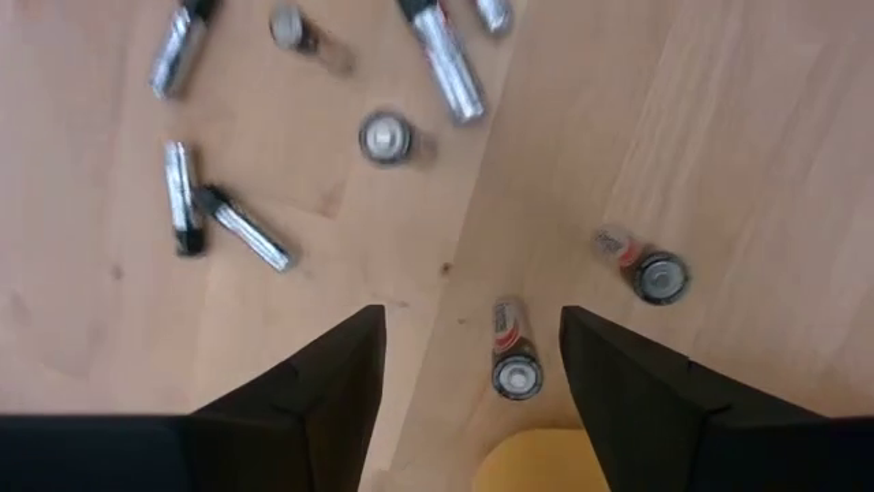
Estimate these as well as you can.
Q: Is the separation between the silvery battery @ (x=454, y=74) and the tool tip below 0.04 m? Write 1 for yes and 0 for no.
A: 0
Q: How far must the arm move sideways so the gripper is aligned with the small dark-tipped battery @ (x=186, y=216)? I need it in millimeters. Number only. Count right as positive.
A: -105
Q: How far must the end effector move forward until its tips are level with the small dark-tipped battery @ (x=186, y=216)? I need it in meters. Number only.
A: 0.062
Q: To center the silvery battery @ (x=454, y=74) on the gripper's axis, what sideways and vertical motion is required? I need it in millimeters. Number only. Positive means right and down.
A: -6, -60
